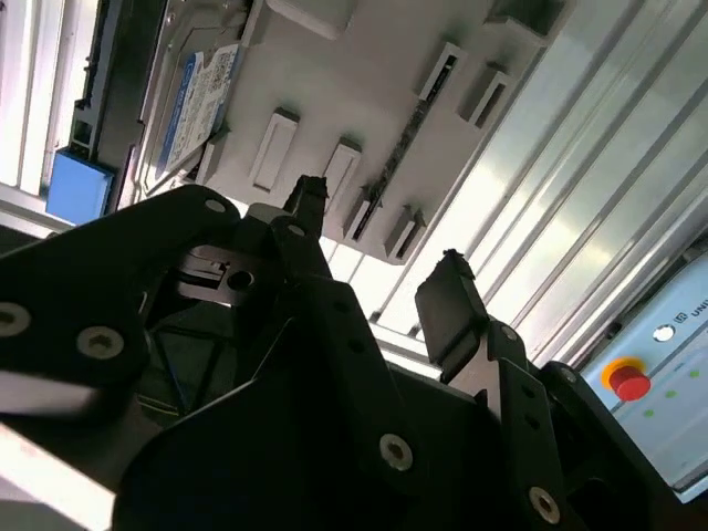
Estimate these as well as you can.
> is the red button @ (630, 382) closer than 20 centimetres to the camera
no
> Please determine whether the fixture @ (354, 77) is closer to the camera than the disk @ (200, 100).
no
> For this image, determine the depth of pixel (216, 365). Round it. Reply in plain English.
From the look of it, pixel (216, 365) is 134 centimetres from the camera.
> Judging from the image, how far is pixel (72, 308) from the fixture @ (354, 77)? Round it. Reply in plain English.
distance from pixel (72, 308) to the fixture @ (354, 77) is roughly 26 centimetres
